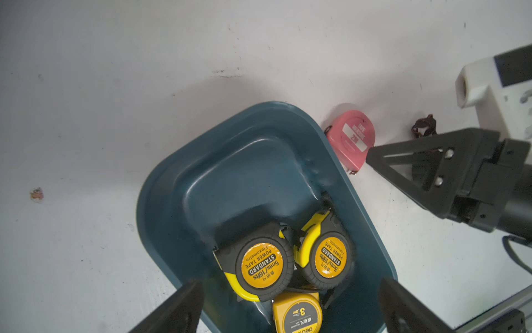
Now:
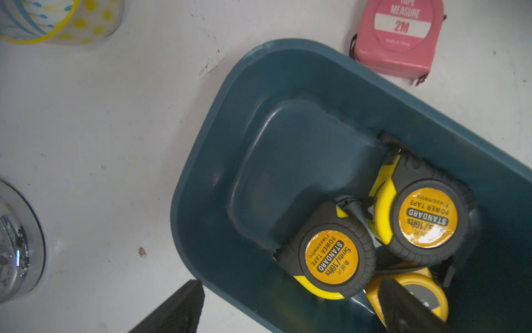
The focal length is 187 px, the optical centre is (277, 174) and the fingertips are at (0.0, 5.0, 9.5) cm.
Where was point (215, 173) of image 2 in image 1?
[192, 161]
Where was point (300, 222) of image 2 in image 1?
[245, 230]
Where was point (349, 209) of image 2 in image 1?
[285, 234]
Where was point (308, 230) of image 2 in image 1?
[253, 238]
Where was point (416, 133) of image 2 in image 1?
[342, 202]
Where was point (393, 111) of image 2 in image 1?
[336, 184]
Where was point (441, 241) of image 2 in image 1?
[333, 275]
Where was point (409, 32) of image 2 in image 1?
[356, 144]
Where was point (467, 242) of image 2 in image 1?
[344, 281]
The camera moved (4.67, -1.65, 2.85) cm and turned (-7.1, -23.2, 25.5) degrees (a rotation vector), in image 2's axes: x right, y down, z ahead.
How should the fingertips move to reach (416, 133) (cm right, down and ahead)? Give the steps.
In image 1: (342, 202)
Lens distortion: small
Corrected for the turn = (342, 202) rotated by (7.1, 23.2, -25.5) degrees = (447, 124)
Shift in x = 447 - 416 = 31 px
Pixels from centre = 447 - 277 = 170 px
Depth = (focal length × move right - pixels from centre × move ahead) / shift = (187 × 4.67 - 170 × 2.85) / 31 = (873.29 - 484.5) / 31 = 388.79 / 31 = 12.5 cm
Right of the camera = (x - centre x) × depth / focal length = (416 - 277) × 12.5 / 187 = 9.3 cm
Down from the camera = (y - centre y) × depth / focal length = (133 - 174) × 12.5 / 187 = -2.7 cm
Offset = (right, down, depth) - fingertips = (9.3, -2.7, 12.5) - (0.0, 5.0, 9.5) = (9.3, -7.7, 3.0) cm
Between the fingers? no
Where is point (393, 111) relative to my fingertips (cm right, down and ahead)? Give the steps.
In image 1: (336, 184)
Lens distortion: small
Corrected for the turn = (336, 184) rotated by (7.1, 23.2, -25.5) degrees = (428, 107)
Shift in x = 428 - 393 = 35 px
Pixels from centre = 428 - 277 = 151 px
Depth = (focal length × move right - pixels from centre × move ahead) / shift = (187 × 4.67 - 151 × 2.85) / 35 = (873.29 - 430.35) / 35 = 442.94 / 35 = 12.7 cm
Right of the camera ≈ 7.9 cm
Down from the camera ≈ -4.1 cm
Offset = (right, down, depth) - fingertips = (7.9, -4.1, 12.7) - (0.0, 5.0, 9.5) = (7.9, -9.1, 3.2) cm
Between the fingers? no
